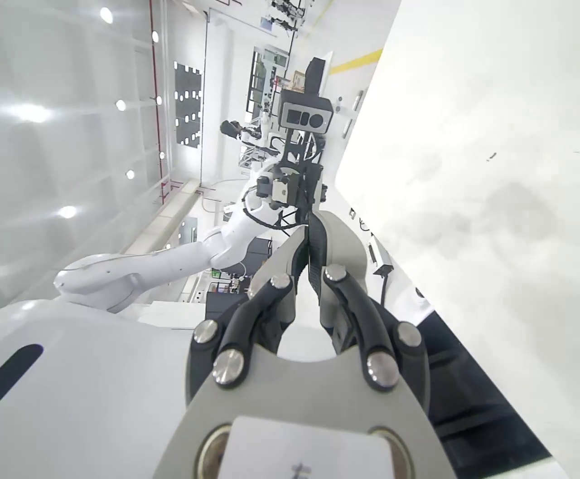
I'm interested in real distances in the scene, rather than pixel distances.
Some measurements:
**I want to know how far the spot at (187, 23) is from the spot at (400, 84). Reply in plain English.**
That's roughly 7.73 meters.

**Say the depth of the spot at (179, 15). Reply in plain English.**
It's 5.27 meters away.

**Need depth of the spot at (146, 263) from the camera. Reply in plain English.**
Estimated at 0.47 meters.

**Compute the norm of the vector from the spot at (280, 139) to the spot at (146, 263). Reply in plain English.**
I get 2.77 meters.

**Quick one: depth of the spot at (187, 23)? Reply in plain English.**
5.34 meters, roughly.

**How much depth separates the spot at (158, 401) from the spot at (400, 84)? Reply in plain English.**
0.19 meters more distance.

